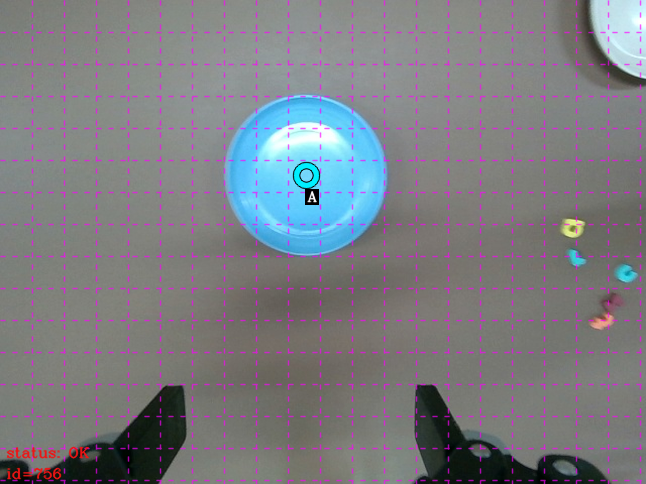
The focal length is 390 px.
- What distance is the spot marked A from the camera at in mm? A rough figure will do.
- 504 millimetres
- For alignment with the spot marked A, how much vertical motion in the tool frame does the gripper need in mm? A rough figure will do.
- 123 millimetres up
